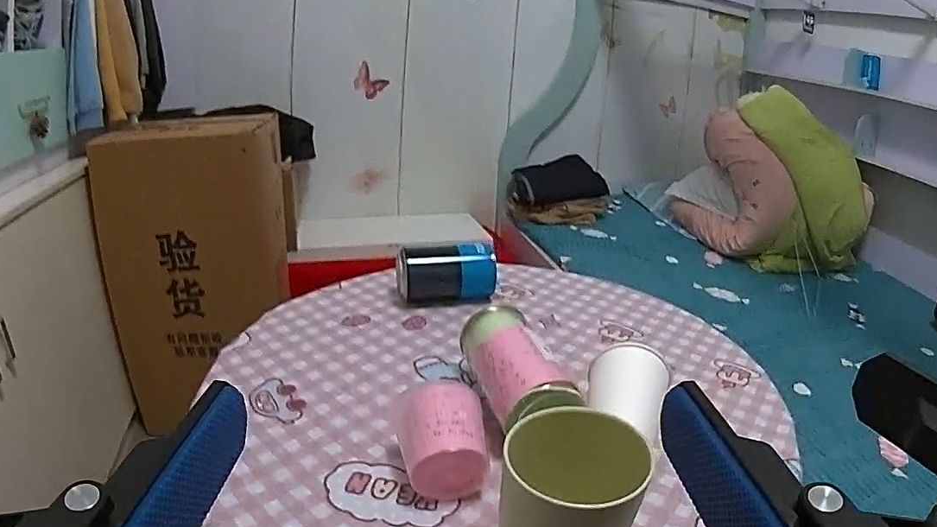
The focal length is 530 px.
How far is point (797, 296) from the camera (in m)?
1.296
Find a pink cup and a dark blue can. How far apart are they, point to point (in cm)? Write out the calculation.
Pink cup: pixel (443, 438), depth ~ 33.1 cm
Dark blue can: pixel (446, 271), depth ~ 61.0 cm
Gap in the image plane ~ 9.2 cm
Depth gap = 61.0 - 33.1 = 27.9 cm
Distance = sqrt(gap in the image plane**2 + depth gap**2) = sqrt(9.2**2 + 27.9**2) = 29.4 cm
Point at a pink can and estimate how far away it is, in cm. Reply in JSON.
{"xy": [514, 366], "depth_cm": 39.9}
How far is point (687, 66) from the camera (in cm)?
203.0
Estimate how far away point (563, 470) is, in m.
0.286
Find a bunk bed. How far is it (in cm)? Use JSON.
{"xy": [841, 285], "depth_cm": 136.1}
